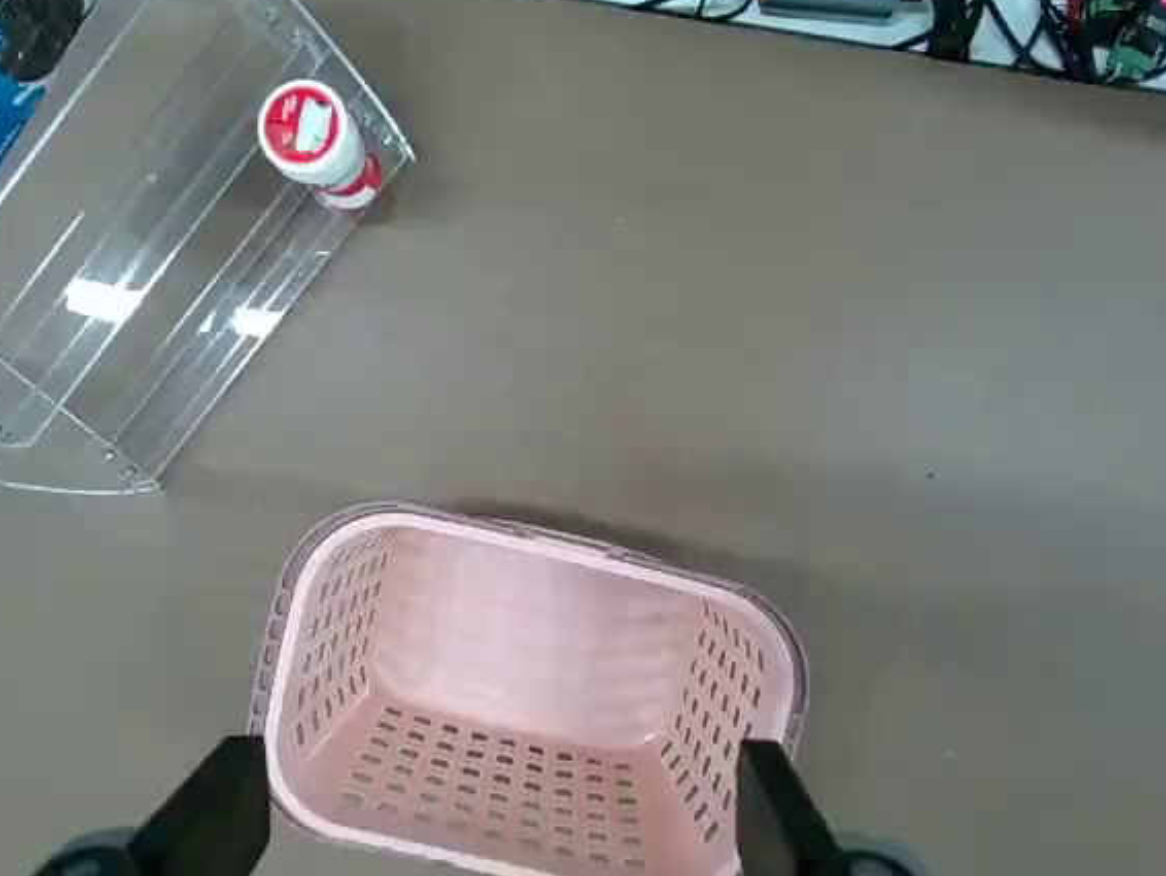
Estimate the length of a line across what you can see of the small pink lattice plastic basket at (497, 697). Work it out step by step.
True size ≈ 19.2 cm
Opposite edges: (489, 873), (565, 537)
Apparent size = √((565 - 489)² + (873 - 537)²) = 344 px
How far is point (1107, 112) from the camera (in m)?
0.579
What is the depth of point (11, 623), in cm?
61.7
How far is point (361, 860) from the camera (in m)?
0.634
